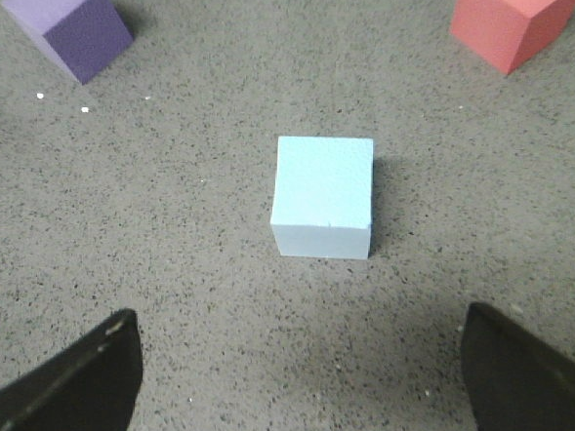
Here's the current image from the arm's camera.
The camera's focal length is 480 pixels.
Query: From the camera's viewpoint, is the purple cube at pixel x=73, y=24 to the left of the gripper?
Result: yes
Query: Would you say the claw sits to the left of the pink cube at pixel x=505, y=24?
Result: yes
